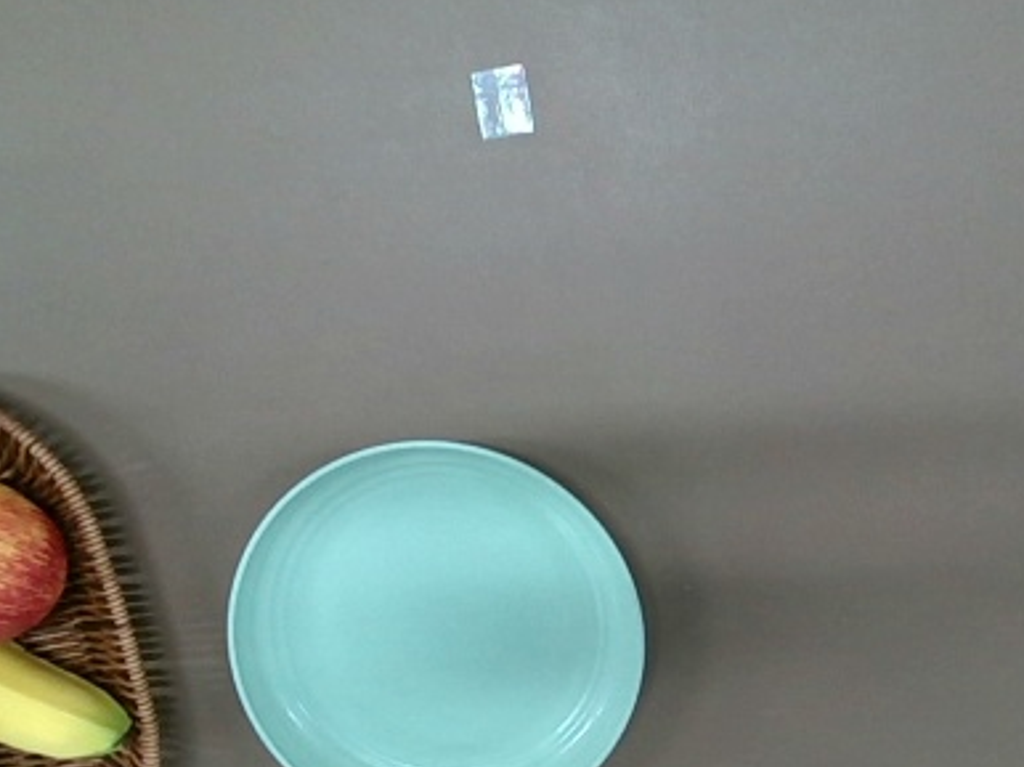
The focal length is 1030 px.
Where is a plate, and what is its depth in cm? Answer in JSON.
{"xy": [441, 619], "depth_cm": 50.7}
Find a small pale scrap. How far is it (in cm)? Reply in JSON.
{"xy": [500, 88], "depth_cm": 46.1}
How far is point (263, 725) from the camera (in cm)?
49.6
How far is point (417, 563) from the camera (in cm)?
50.2
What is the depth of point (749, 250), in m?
0.472
